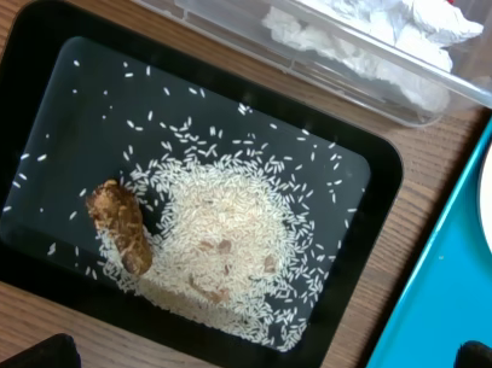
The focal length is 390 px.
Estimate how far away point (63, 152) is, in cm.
28.9
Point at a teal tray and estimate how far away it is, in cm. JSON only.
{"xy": [462, 305], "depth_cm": 30.8}
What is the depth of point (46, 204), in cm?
29.2
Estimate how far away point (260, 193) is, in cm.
29.3
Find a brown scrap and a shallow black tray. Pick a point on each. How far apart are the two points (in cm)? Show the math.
Brown scrap: pixel (113, 205), depth ≈ 27.0 cm
Shallow black tray: pixel (58, 31), depth ≈ 27.1 cm
Difference across the image ≈ 12.7 cm
Depth difference = 27.1 - 27.0 = 0.1 cm
Total distance = √(difference across the image² + depth difference²) = √(12.7² + 0.1²) = 12.7 cm
